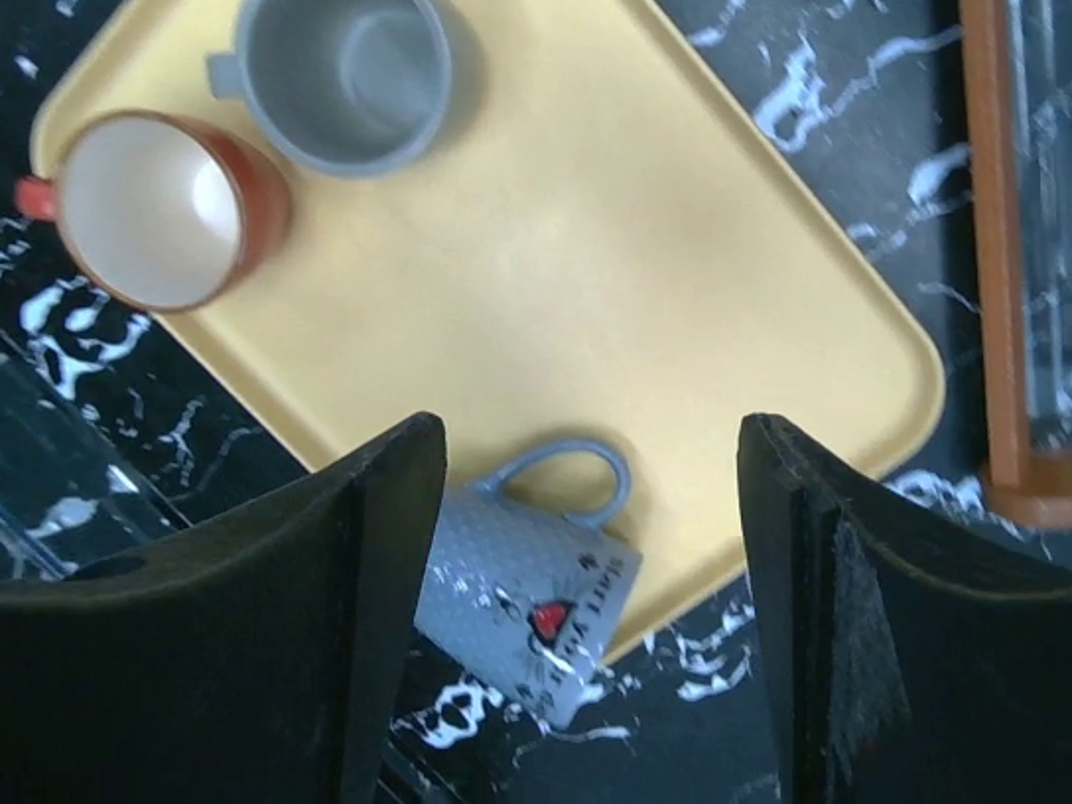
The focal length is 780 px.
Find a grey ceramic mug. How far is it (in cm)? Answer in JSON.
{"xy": [339, 66], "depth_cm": 26.7}
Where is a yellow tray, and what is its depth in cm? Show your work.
Position in the image: (605, 263)
Opposite edges: (261, 419), (698, 57)
Span in the image = √((698 - 261)² + (419 - 57)²) = 567 px
True span ≈ 22.1 cm
Distance from the camera = focal length × true span / span in the image = 780 × 22.1 / 567 = 30.4 cm
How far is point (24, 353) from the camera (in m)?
0.328
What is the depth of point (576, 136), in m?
0.278
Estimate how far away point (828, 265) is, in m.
0.281
